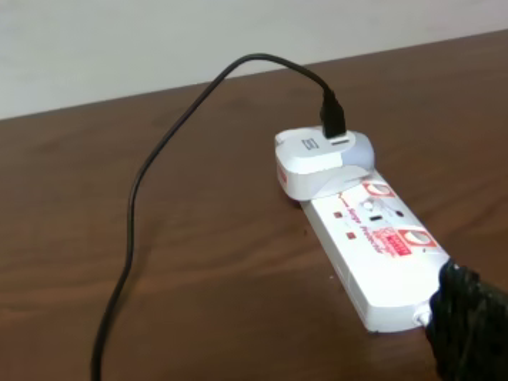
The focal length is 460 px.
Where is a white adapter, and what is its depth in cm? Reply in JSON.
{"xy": [321, 163], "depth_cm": 32.9}
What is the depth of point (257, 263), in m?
0.330
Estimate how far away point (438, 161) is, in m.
0.399
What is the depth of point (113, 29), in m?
0.574
